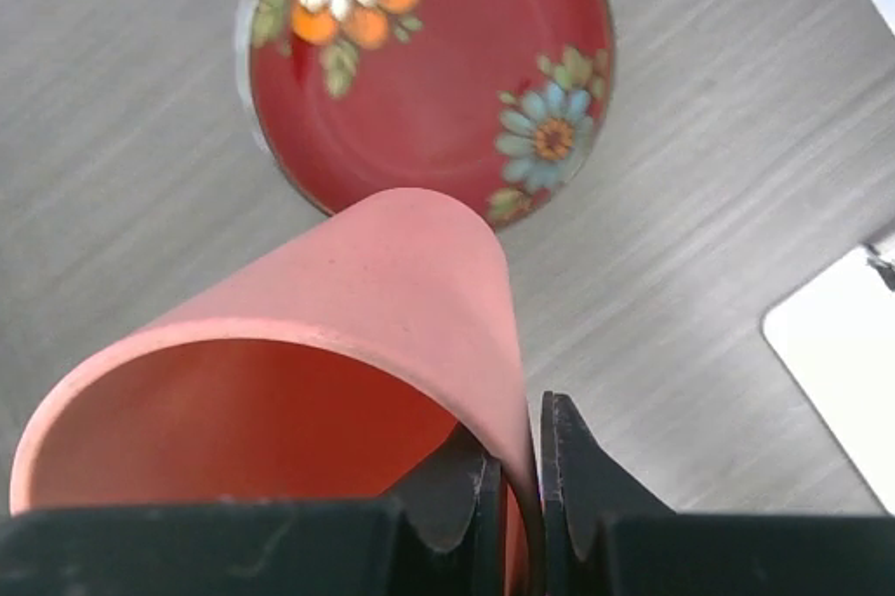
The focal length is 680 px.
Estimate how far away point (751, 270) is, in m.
0.338
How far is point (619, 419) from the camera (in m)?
0.345
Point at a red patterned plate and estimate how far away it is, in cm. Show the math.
Pixel: (430, 49)
Opposite edges: (245, 67), (612, 67)
Span in the image = 612 - 245 = 367 px
Actual span ≈ 15.8 cm
Distance = focal length · actual span / span in the image = 680 · 15.8 / 367 = 29.3 cm
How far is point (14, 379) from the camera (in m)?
0.343
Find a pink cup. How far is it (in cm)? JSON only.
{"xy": [311, 377], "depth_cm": 17.2}
